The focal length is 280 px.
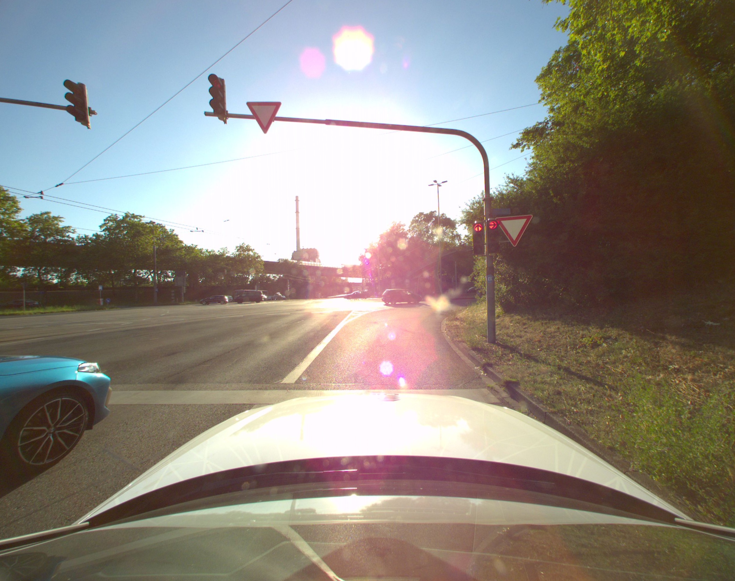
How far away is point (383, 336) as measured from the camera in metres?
8.90

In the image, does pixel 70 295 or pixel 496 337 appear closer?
pixel 496 337

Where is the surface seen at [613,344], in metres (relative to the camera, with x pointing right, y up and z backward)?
(4.40, -1.00, -5.02)

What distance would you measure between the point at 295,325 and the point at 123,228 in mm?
62355

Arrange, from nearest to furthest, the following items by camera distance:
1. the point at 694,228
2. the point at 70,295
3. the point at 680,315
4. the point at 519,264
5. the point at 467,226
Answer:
the point at 680,315 < the point at 694,228 < the point at 519,264 < the point at 467,226 < the point at 70,295

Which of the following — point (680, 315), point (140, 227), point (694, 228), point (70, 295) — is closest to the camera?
point (680, 315)

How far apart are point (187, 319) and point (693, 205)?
21343mm

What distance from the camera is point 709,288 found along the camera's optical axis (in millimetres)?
5549

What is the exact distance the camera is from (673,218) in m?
6.27

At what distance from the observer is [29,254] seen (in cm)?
4947

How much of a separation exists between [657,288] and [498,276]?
4.53m

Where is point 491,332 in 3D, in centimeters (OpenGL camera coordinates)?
(357, -128, -825)

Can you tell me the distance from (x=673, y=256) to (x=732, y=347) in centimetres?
277

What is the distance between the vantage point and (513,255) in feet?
32.2

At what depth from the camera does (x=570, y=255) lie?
7.79 metres

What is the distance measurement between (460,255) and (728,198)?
123 ft

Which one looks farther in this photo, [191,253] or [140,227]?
[191,253]

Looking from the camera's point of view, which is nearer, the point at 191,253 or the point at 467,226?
the point at 467,226

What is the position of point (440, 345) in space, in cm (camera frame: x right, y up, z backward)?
(181, -151, -738)

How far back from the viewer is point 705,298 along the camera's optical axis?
499cm

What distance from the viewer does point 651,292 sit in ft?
20.9

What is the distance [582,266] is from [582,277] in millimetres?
707

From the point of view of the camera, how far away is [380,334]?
9331mm
